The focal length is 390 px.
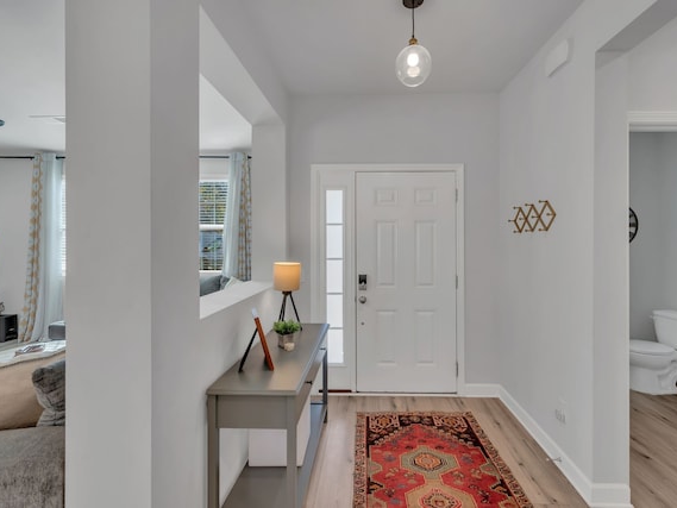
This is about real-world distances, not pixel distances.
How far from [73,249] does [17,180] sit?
18.1ft

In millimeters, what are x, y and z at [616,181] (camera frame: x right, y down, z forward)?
(1468, -382, 2010)

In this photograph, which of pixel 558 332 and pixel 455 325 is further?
pixel 455 325

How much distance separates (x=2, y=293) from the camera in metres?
5.40

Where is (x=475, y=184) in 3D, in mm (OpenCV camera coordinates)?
(1220, -614, 3427)

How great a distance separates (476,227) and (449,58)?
1.41 m

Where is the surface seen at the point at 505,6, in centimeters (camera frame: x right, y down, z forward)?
(95, -141, 218)

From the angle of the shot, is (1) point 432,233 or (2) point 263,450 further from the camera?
(1) point 432,233

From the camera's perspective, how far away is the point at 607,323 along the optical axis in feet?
6.65

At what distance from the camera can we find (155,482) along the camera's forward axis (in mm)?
1249

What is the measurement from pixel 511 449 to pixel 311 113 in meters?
3.05

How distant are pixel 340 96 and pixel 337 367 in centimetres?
242

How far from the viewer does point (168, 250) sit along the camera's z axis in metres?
1.34

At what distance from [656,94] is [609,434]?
1.94m

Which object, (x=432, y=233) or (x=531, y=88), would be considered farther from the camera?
(x=432, y=233)

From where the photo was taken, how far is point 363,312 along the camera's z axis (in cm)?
349

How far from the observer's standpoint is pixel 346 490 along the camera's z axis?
2.13m

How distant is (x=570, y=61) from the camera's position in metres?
2.27

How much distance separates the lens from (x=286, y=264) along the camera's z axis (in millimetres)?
2722

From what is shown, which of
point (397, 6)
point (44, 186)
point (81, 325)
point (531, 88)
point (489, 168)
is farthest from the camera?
point (44, 186)

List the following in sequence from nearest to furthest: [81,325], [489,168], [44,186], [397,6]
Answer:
1. [81,325]
2. [397,6]
3. [489,168]
4. [44,186]

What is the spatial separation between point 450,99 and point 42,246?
5308mm

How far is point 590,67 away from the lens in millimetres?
2058
